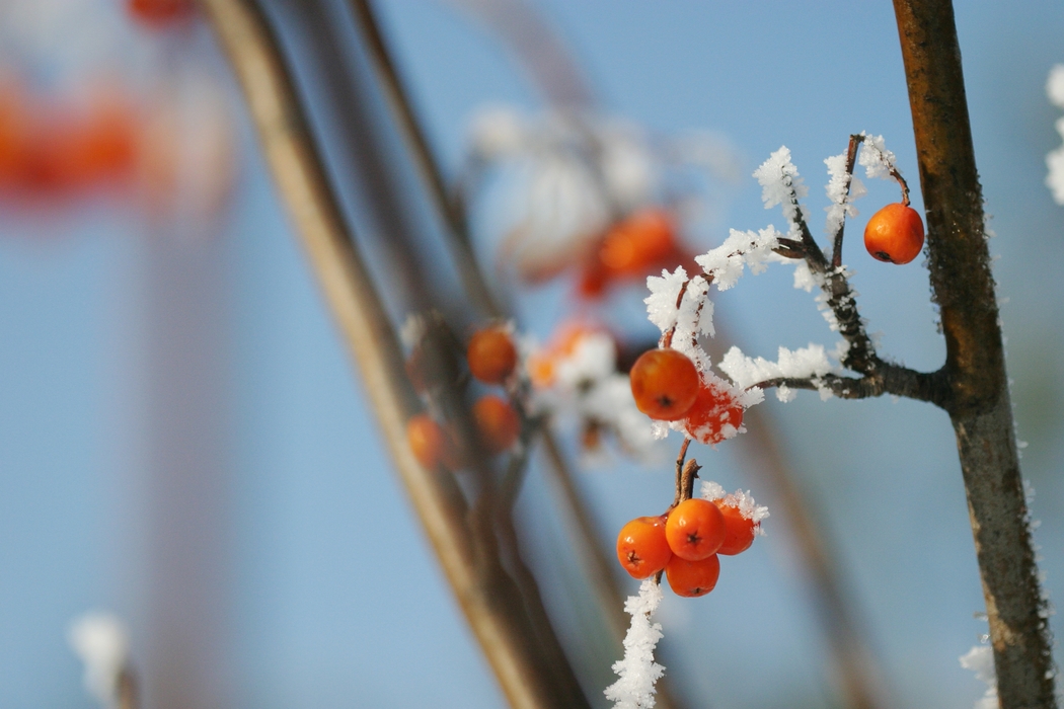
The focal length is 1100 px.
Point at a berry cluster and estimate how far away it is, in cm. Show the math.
Position in the image: (483, 410)
Endpoints: (432, 469), (503, 325)
Apparent size = √((503 − 432)² + (469 − 325)²) = 161 px
Physical size ≈ 2.5 cm
Depth = focal length × physical size ÷ apparent size = 1100 × 2.5 ÷ 161 = 17.1 cm
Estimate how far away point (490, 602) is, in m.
0.138
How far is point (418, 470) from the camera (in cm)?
14.9
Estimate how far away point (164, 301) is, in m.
0.143
